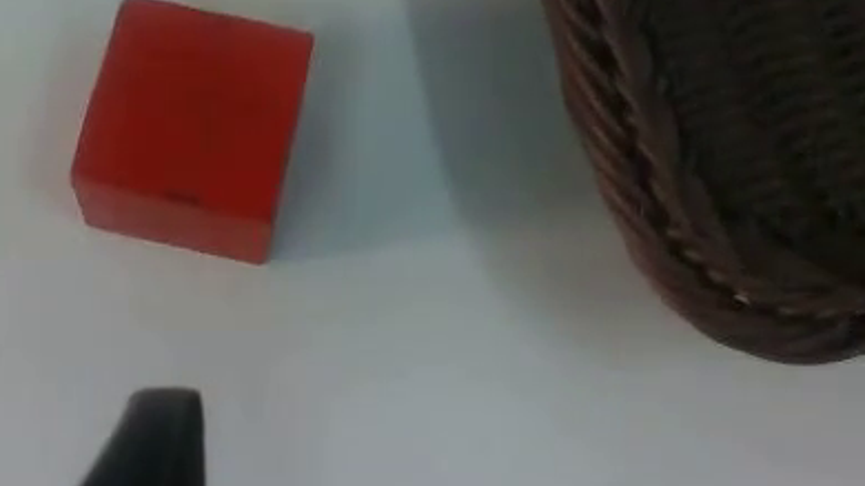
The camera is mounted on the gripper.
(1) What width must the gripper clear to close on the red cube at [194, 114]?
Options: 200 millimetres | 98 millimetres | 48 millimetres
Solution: 48 millimetres
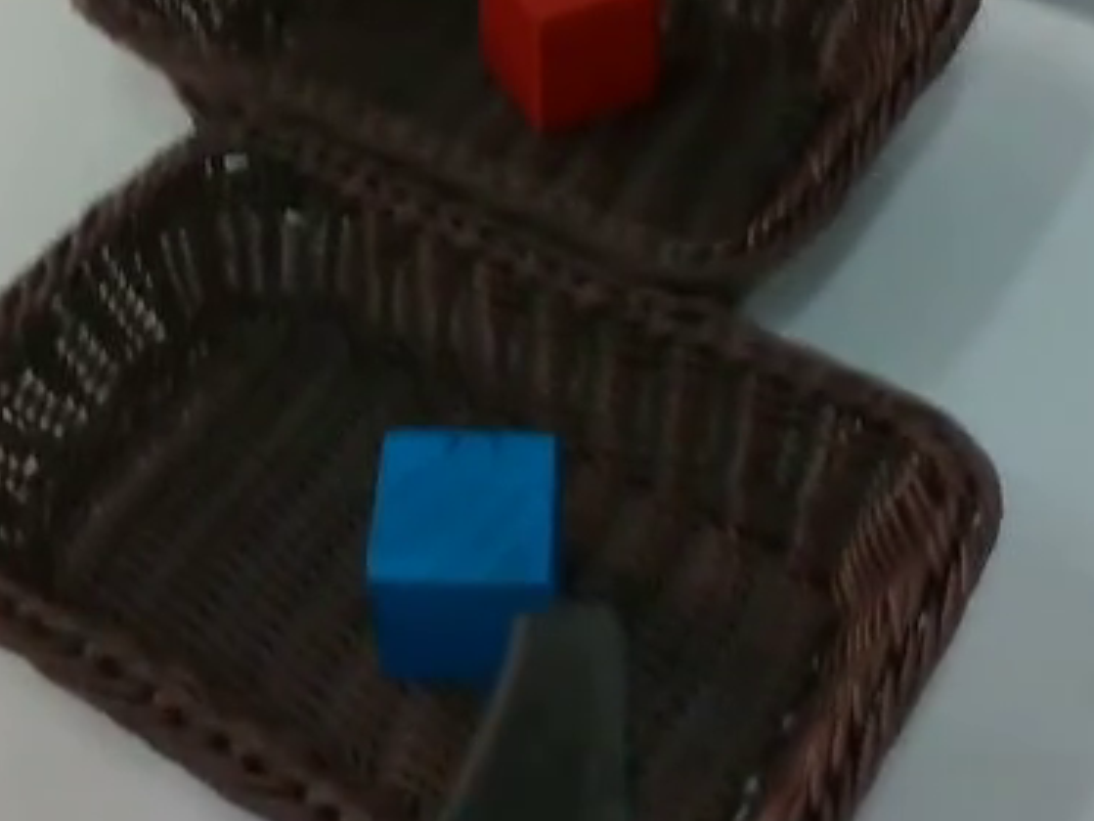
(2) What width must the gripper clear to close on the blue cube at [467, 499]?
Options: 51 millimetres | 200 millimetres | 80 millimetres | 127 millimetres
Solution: 51 millimetres
